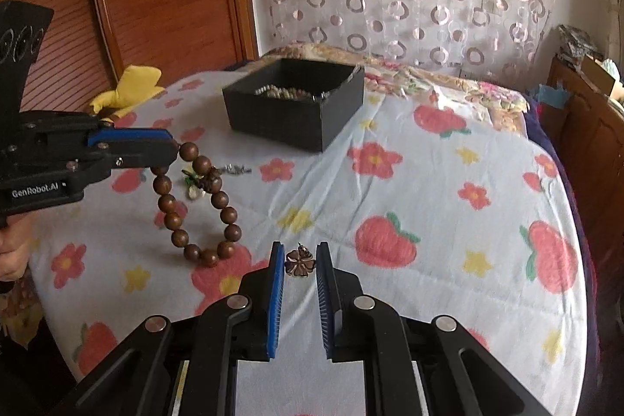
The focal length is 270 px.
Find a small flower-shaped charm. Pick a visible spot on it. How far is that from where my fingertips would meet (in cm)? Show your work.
Where the fingertips would meet: at (302, 258), depth: about 12.9 cm
Small flower-shaped charm: at (299, 262), depth: about 12.6 cm
Ahead = object depth - fingertip depth = 12.6 - 12.9 = -0.3 cm
Right of the fingertips: about -0.1 cm
Down from the fingertips: about 0.1 cm
Straight-line distance = sqrt(ahead^2 + right^2 + down^2) = sqrt((-0.3)^2 + (-0.1)^2 + 0.1^2) = 0.3 cm
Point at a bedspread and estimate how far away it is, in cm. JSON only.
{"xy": [453, 205], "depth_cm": 21.0}
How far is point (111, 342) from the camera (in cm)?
13.2
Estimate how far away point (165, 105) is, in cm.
40.5
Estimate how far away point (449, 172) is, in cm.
24.1
